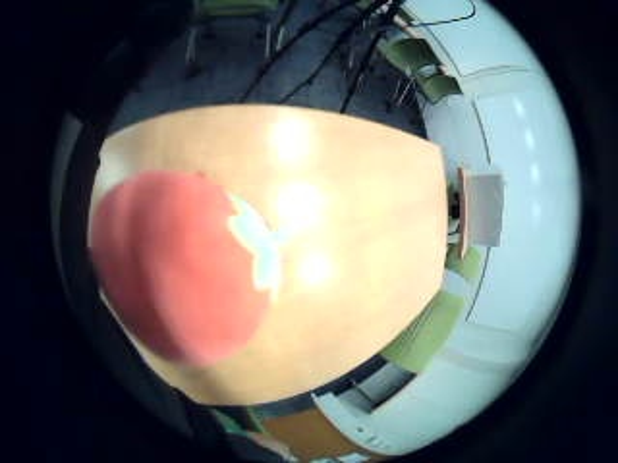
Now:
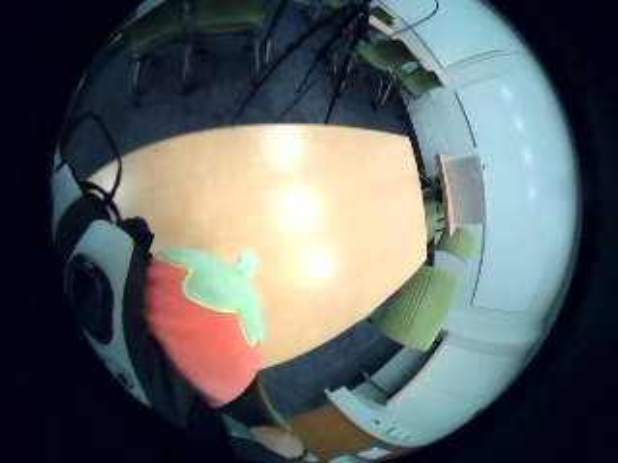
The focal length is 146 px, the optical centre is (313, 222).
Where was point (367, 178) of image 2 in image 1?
[401, 196]
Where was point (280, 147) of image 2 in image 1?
[274, 136]
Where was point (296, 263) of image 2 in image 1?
[289, 325]
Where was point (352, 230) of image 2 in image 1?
[374, 272]
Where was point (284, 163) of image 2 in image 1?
[278, 164]
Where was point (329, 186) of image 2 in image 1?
[350, 207]
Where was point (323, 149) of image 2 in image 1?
[345, 146]
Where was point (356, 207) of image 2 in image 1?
[383, 239]
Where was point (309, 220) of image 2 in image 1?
[315, 265]
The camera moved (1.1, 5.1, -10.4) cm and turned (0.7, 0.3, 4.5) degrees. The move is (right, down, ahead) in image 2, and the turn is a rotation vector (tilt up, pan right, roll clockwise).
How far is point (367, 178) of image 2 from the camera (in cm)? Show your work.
Match in image 1: (401, 196)
Lens distortion: too large to triangulate
Depth ≈ 31.4 cm
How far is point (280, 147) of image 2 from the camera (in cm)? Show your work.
Match in image 1: (274, 136)
Lens distortion: too large to triangulate
Depth ≈ 22.9 cm
